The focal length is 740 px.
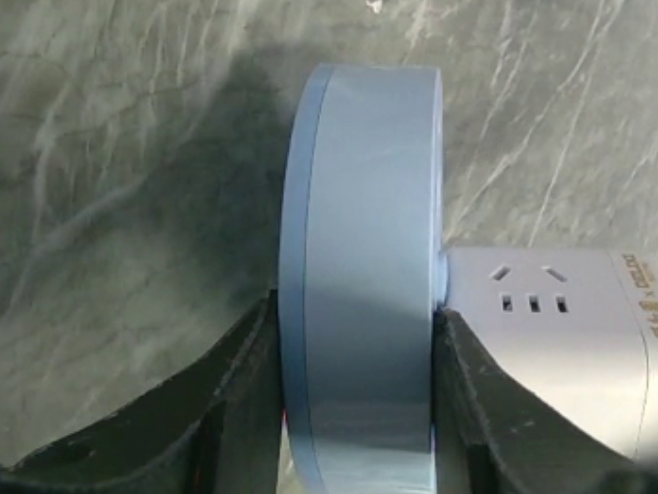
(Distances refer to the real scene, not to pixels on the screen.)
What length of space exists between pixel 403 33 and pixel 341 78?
95mm

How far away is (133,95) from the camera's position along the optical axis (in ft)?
0.536

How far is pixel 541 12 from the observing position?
0.316 meters

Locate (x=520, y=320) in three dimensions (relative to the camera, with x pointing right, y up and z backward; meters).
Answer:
(0.043, -0.017, -0.164)

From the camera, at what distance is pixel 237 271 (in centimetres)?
21.1

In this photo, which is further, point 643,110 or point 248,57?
point 643,110

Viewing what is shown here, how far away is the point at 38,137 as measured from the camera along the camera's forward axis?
0.149 metres

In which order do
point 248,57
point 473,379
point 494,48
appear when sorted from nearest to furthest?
point 473,379, point 248,57, point 494,48

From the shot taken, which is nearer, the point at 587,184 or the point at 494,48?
the point at 494,48

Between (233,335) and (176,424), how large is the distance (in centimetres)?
3.5

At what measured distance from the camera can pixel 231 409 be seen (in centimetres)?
9.3

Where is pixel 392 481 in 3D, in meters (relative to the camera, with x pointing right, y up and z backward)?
(0.013, -0.047, -0.150)

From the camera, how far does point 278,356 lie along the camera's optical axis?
0.373 feet

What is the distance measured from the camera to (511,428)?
8.5 cm

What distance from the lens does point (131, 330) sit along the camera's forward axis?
18.6 centimetres

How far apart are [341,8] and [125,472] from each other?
0.166 m

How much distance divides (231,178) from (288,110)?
2.6 centimetres

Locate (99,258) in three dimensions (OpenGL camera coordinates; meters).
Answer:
(-0.051, -0.002, -0.171)

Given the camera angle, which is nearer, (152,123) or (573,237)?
(152,123)

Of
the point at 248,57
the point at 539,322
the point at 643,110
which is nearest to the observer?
the point at 539,322

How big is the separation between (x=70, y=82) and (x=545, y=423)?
0.372 feet

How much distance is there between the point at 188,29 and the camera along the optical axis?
0.169 metres

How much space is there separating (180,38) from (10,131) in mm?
44
